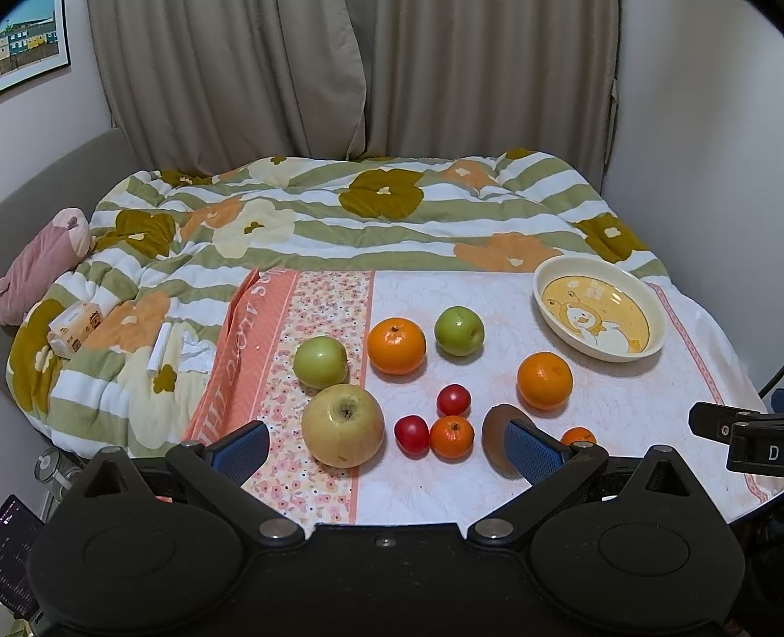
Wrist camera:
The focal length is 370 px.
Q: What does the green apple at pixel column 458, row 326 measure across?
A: The green apple at pixel column 458, row 326: about 54 mm.
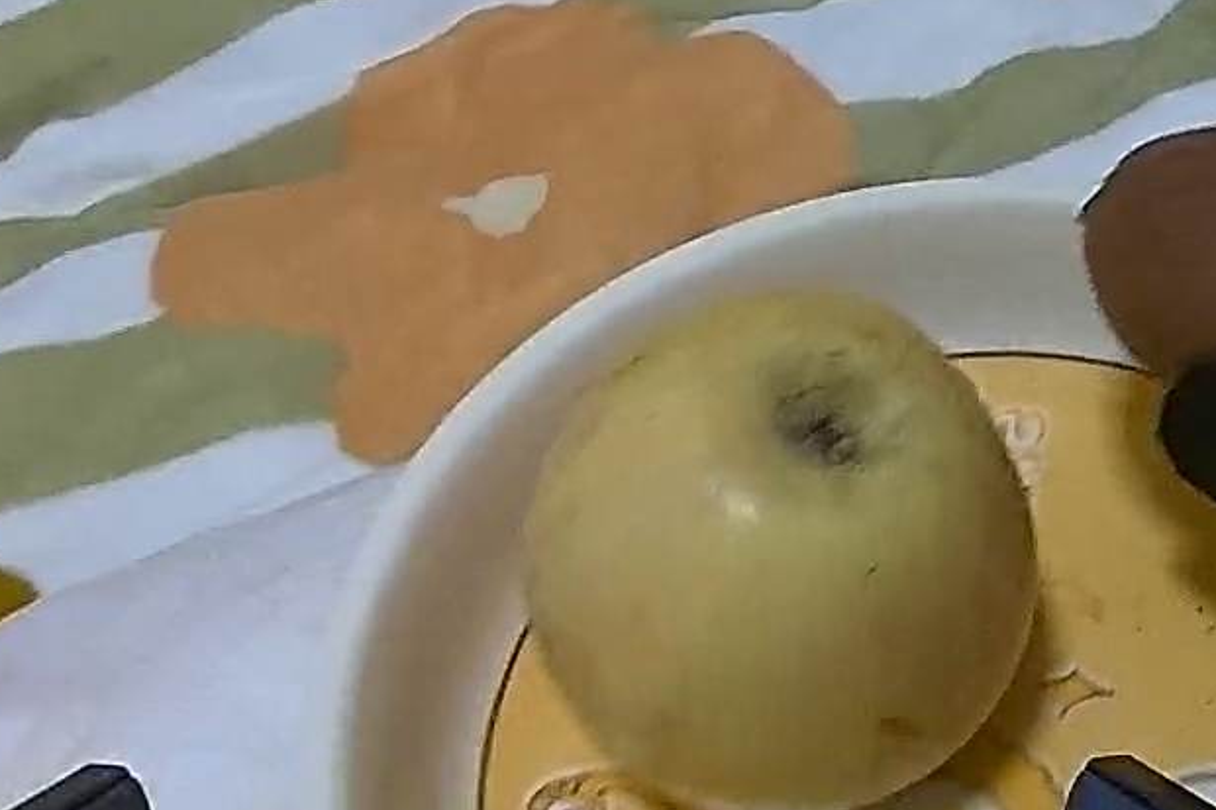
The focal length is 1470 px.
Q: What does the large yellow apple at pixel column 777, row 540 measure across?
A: The large yellow apple at pixel column 777, row 540: about 67 mm.
